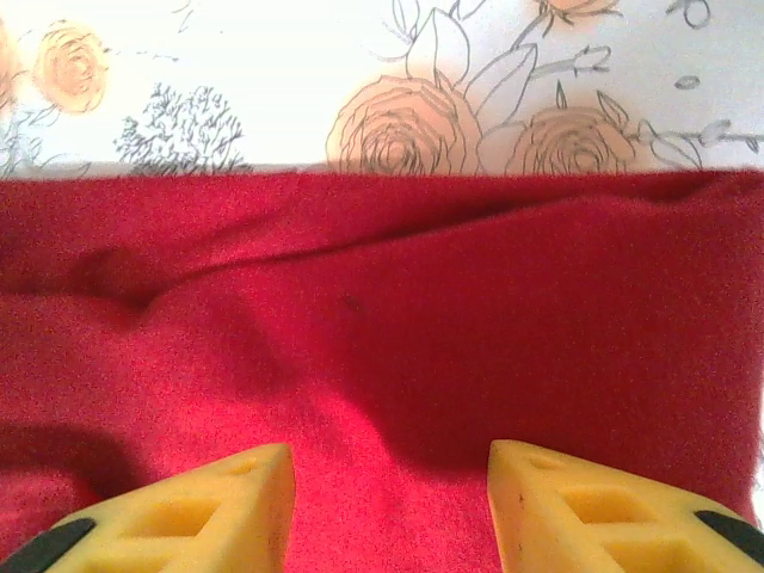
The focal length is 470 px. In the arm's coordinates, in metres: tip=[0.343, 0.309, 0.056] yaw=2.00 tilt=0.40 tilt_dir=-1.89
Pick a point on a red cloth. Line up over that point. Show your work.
Red cloth: at (383, 325)
Where the gripper would land: (410, 428)
Error right in the image ≈ -0.007 m
Error up in the image ≈ 0.023 m
Image right, in the arm's axes = (cos(yaw), sin(yaw)) = (cos(2.00), sin(2.00)) = (-0.416, 0.909)
Image up, in the arm's axes = (-sin(yaw), cos(yaw)) = (-0.909, -0.416)
Move = error right · image right + error up · image up = -0.007 · (-0.416, 0.909) + 0.023 · (-0.909, -0.416) = (-0.018, -0.016) m
Goal = tip + move = (0.343, 0.309) + (-0.018, -0.016) = (0.325, 0.293) m
Length of the move = √((-0.018)² + (-0.016)²) = 0.024 m
Lined up before the move (within 0.02 m)? 0.024 ≥ 0.02, so no
